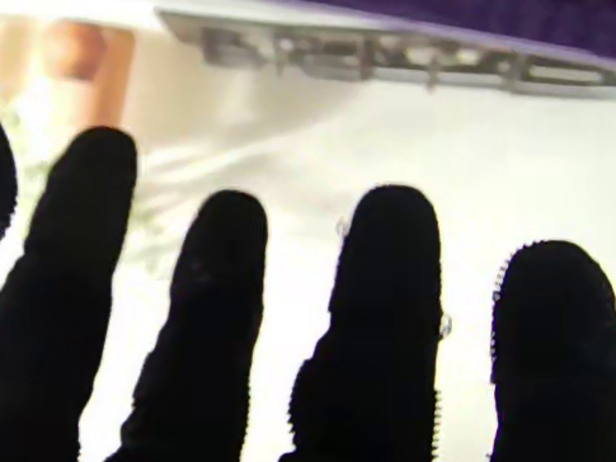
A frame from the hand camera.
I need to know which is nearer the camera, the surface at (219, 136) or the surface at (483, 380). the surface at (483, 380)
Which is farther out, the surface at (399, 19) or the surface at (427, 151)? the surface at (427, 151)
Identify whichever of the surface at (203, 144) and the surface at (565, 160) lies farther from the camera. the surface at (203, 144)
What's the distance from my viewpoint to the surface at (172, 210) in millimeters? 611 mm
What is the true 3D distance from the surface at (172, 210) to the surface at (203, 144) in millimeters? 65 mm
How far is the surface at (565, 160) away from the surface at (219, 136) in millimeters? 264 mm
